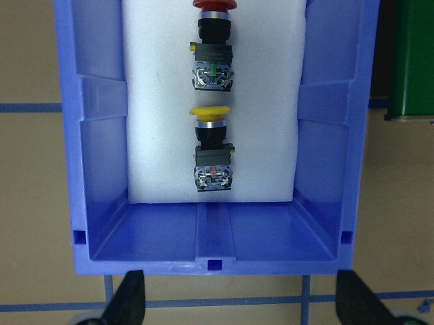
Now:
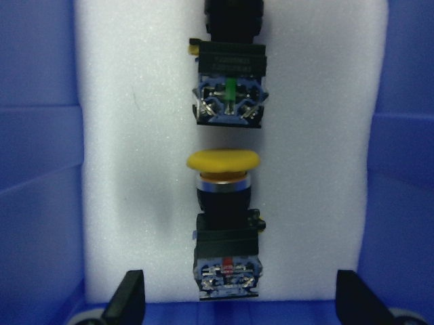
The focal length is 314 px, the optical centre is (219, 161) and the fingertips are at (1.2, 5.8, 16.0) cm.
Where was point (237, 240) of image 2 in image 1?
[218, 155]
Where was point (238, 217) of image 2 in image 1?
[219, 143]
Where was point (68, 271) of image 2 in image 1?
[118, 182]
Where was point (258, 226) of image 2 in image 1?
[230, 148]
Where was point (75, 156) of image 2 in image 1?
[123, 110]
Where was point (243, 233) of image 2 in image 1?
[222, 152]
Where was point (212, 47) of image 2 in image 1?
[202, 46]
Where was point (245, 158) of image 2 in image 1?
[222, 108]
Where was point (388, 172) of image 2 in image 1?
[310, 119]
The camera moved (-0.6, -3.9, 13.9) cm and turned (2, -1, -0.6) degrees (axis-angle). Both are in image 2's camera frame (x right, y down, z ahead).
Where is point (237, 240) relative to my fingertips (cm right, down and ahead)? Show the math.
Same point in image 1: (218, 155)
Lens distortion: small
Corrected for the turn = (218, 155) rotated by (-2, 1, 0.6) degrees = (223, 166)
Shift in y = 166 − 240 = -74 px
Pixels from centre = 166 − 161 = 5 px
Depth = (focal length × move down − pixels from centre × move ahead) / shift = (314 × (-3.9) − 5 × 13.9) / (-74) = (-1224.6 − 69.5) / (-74) = -1294.1 / (-74) = 17.5 cm
Right of the camera = (x − centre x) × depth / focal length = (237 − 219) × 17.5 / 314 = 1.0 cm
Down from the camera = (y − centre y) × depth / focal length = (240 − 161) × 17.5 / 314 = 4.4 cm
Offset = (right, down, depth) − fingertips = (1.0, 4.4, 17.5) − (1.2, 5.8, 16.0) = (-0.2, -1.4, 1.5) cm
Would closing now pinch that exact spot? maybe
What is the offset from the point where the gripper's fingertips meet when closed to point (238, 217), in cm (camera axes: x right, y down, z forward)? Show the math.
Same point in image 1: (219, 143)
Lens distortion: small
Corrected for the turn = (219, 143) rotated by (-2, 1, 0.6) degrees = (225, 154)
Shift in y = 154 − 217 = -63 px
Pixels from centre = 154 − 161 = -7 px
Depth = (focal length × move down − pixels from centre × move ahead) / shift = (314 × (-3.9) − (-7) × 13.9) / (-63) = (-1224.6 − (-97.3)) / (-63) = -1127.3 / (-63) = 17.9 cm
Right of the camera = (x − centre x) × depth / focal length = (238 − 219) × 17.9 / 314 = 1.1 cm
Down from the camera = (y − centre y) × depth / focal length = (217 − 161) × 17.9 / 314 = 3.2 cm
Offset = (right, down, depth) − fingertips = (1.1, 3.2, 17.9) − (1.2, 5.8, 16.0) = (-0.1, -2.6, 1.9) cm
Would closing now pinch that exact spot? no
